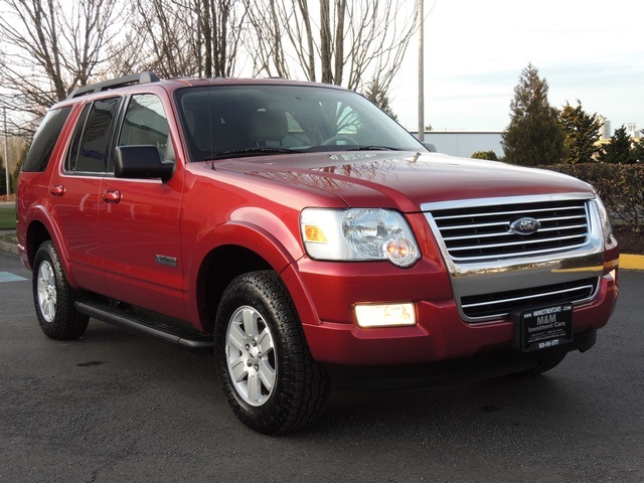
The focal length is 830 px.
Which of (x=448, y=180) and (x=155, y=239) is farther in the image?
(x=155, y=239)

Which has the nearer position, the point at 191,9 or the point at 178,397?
the point at 178,397

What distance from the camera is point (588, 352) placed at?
5762 millimetres

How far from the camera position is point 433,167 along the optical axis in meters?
4.32

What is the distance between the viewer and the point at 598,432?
4.06 m

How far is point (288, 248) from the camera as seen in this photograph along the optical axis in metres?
3.77

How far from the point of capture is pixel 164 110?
504 cm

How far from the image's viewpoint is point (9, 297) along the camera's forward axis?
28.7ft

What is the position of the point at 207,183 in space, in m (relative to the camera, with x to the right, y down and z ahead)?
(-0.61, -0.31, 4.41)

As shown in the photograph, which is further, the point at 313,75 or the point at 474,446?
the point at 313,75

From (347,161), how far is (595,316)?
1509 millimetres

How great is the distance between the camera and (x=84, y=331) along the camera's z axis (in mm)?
6582

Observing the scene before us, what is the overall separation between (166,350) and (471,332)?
310cm

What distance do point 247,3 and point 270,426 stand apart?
27.1ft

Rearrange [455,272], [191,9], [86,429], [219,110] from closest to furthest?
[455,272], [86,429], [219,110], [191,9]

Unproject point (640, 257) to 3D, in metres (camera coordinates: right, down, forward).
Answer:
(3.99, 0.20, 10.41)

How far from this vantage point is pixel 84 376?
5.41m

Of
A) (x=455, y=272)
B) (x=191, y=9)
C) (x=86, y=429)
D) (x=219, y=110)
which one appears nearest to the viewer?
(x=455, y=272)

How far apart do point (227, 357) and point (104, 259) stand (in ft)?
5.12

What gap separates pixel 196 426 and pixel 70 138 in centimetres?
288

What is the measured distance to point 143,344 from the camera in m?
6.38

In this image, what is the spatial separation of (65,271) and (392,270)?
333 centimetres

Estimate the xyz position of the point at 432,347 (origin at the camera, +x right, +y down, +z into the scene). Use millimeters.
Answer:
(479, 461, 3607)
